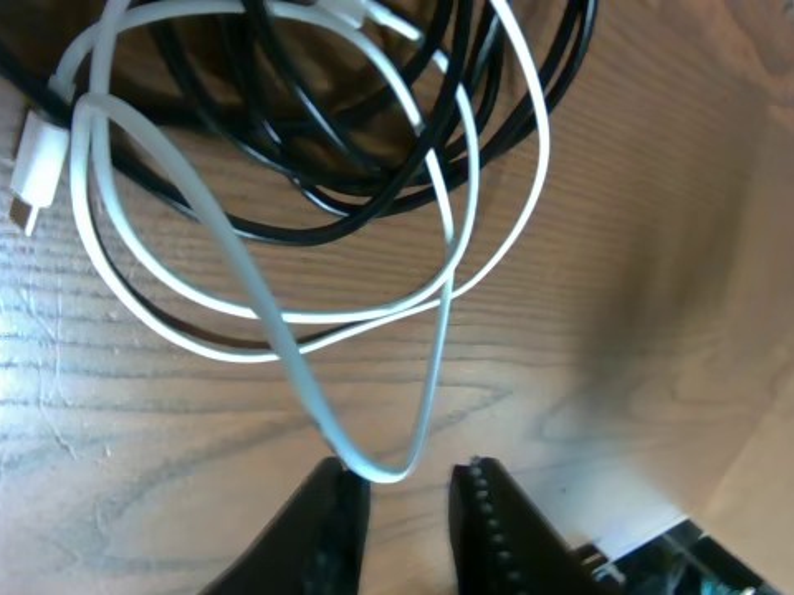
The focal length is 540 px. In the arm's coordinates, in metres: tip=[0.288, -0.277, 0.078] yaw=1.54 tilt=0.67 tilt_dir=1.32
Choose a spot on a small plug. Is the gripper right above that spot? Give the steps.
Small plug: pixel (45, 138)
Going straight down, the gripper lands at: (223, 282)
Gap right in the picture ≈ -0.031 m
Gap up in the picture ≈ 0.050 m
Picture right, in the arm's axes = (cos(yaw), sin(yaw)) = (cos(1.54), sin(1.54)) = (0.031, 1.000)
Picture up, in the arm's axes = (-sin(yaw), cos(yaw)) = (-1.000, 0.031)
Move = gap right * picture right + gap up * picture up = -0.031 * (0.031, 1.000) + 0.050 * (-1.000, 0.031) = (-0.051, -0.029) m
Target = tip + move = (0.288, -0.277) + (-0.051, -0.029) = (0.237, -0.306) m
Length of the move = sqrt((-0.051)^2 + (-0.029)^2) = 0.059 m
Lined up (within 0.02 m)? 0.059 >= 0.02, so no
